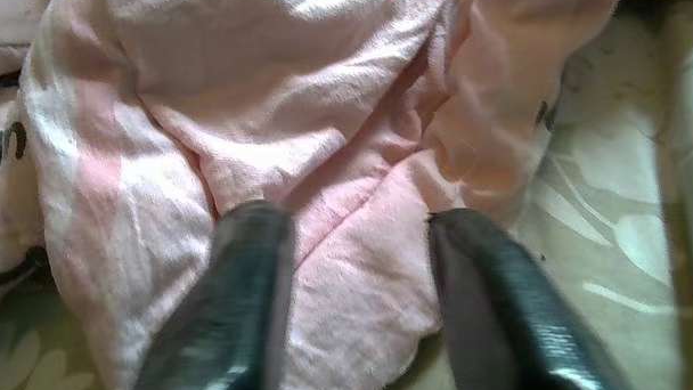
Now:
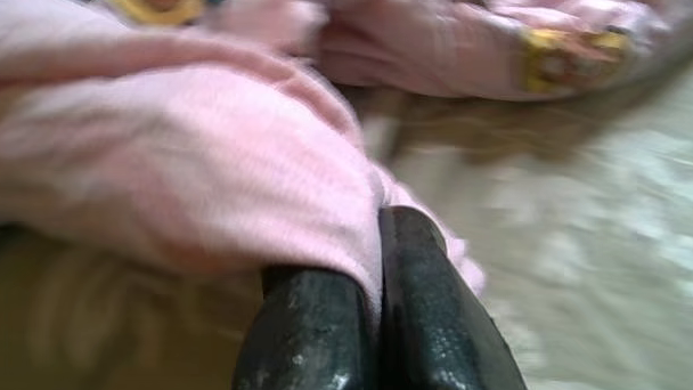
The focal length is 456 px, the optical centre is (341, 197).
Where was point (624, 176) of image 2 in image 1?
out of view
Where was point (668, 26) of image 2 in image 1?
out of view
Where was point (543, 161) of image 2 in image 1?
out of view
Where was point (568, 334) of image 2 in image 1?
out of view
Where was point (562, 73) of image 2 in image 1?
out of view
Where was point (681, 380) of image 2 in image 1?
out of view
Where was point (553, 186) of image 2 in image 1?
out of view
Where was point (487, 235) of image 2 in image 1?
out of view
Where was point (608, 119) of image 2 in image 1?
out of view
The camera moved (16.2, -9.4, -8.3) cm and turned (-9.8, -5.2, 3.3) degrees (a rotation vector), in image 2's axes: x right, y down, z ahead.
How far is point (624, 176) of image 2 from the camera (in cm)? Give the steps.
In image 1: out of view, so can't triangulate
Estimated depth ≈ 27.5 cm
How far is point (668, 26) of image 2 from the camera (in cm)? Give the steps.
In image 1: out of view, so can't triangulate
Estimated depth ≈ 25.6 cm
